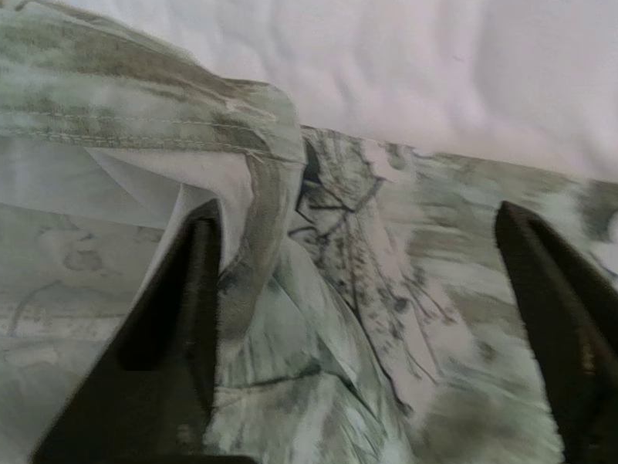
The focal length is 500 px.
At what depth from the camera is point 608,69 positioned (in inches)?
6.20

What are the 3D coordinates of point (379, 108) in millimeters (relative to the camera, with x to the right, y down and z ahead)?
(31, -54, 219)

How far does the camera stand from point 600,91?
0.159m

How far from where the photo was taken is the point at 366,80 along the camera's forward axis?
0.224 meters

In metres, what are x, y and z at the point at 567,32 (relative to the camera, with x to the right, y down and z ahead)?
(0.088, -0.068, 0.166)

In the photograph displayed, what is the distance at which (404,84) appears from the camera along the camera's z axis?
21.1 cm

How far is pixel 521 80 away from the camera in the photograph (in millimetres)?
178

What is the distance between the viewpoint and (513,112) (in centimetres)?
18.2

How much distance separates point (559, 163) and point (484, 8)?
0.218ft

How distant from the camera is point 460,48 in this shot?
196mm

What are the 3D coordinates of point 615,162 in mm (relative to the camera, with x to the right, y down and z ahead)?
(103, -23, 163)

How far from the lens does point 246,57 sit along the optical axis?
0.879 ft

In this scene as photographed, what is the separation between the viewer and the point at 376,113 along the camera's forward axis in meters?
0.220
